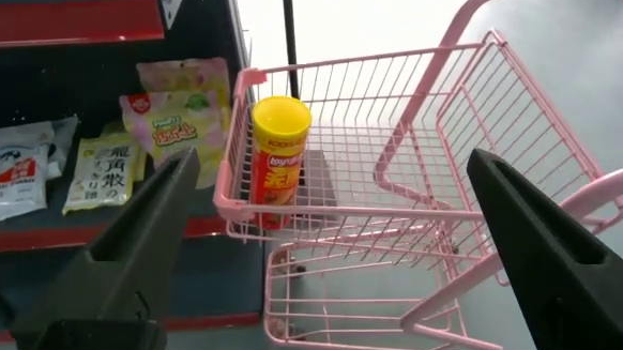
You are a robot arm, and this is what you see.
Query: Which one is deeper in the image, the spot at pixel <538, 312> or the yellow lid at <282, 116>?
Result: The yellow lid at <282, 116> is the farther one.
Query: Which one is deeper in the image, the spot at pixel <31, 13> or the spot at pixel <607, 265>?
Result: The spot at pixel <31, 13> is the farther one.
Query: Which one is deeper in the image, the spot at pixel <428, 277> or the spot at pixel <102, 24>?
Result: The spot at pixel <428, 277> is the farther one.
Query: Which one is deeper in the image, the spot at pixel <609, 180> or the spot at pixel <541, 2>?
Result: The spot at pixel <541, 2> is the farther one.
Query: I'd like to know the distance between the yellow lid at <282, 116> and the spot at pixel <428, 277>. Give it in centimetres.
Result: Around 90.5 centimetres.
